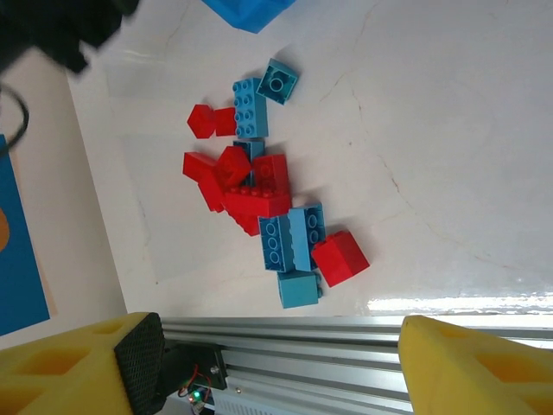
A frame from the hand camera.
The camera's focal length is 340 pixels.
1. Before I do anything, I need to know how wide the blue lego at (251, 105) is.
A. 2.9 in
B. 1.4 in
B
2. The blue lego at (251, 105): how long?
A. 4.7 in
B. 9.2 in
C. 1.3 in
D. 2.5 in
D
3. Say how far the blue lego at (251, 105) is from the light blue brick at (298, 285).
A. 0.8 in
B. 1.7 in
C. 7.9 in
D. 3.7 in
C
